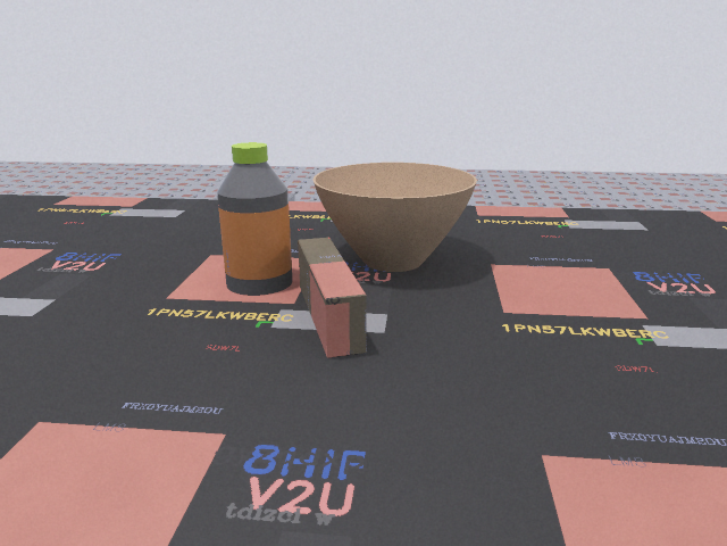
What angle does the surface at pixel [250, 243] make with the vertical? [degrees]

0 degrees

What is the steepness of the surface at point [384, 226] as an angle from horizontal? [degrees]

62 degrees

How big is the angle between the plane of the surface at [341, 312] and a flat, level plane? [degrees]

90 degrees

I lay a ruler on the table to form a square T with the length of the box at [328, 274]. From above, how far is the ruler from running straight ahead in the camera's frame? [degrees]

76 degrees

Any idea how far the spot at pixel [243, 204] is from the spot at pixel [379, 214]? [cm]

11.5 cm

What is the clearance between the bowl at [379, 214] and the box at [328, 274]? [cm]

2.1 cm

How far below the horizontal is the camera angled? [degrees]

22 degrees

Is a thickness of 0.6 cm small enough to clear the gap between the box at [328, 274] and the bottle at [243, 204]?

Yep

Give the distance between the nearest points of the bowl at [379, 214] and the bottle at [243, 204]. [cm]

2.9 cm

